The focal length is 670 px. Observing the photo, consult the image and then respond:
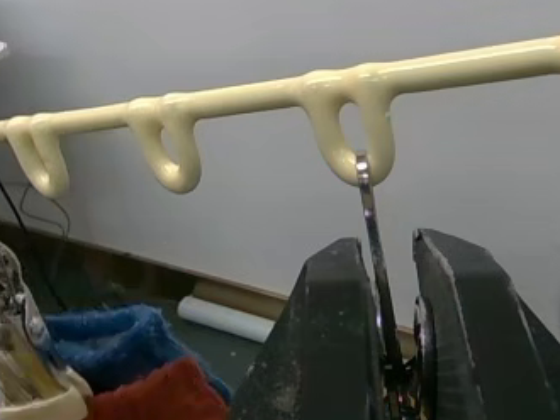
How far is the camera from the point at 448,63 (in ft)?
0.289

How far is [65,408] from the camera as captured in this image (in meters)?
0.158

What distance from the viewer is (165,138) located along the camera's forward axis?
0.381 feet

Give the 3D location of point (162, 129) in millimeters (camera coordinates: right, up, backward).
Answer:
(-20, 14, -116)

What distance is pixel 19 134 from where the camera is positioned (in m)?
0.129

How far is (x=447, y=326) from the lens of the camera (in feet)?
0.247

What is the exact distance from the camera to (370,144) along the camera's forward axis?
10.3 centimetres

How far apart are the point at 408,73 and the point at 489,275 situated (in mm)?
29

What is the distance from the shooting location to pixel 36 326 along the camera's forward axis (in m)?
0.158

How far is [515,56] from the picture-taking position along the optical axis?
8.8 centimetres

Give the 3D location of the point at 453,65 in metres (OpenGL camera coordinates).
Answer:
(0.024, 0.020, -0.088)

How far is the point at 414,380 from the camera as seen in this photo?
0.089 metres

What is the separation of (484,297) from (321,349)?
0.021 m

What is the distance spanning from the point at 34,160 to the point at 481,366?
9.8 centimetres

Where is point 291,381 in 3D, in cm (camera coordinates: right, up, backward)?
(0.1, -1.7, -6.8)
